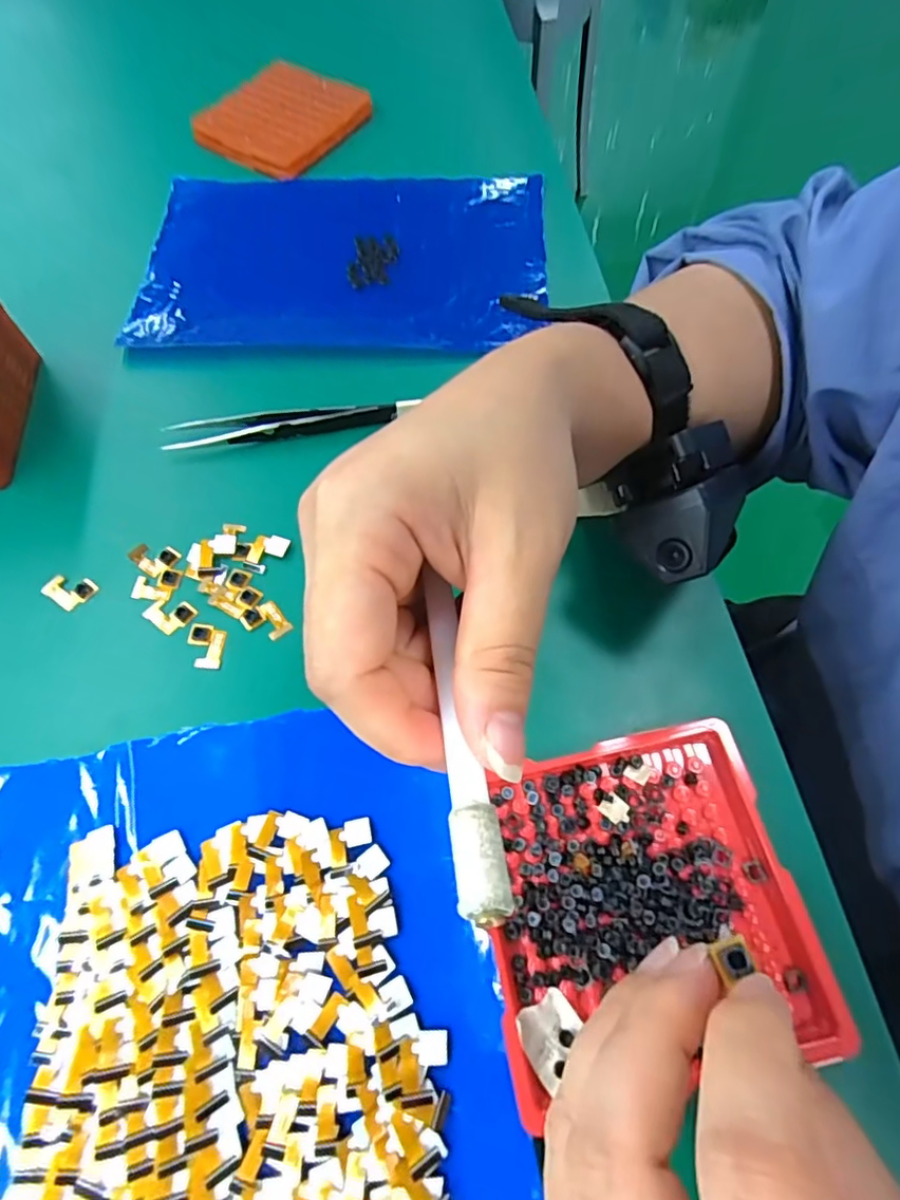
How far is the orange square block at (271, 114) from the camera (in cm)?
38.4
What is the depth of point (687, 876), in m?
0.191
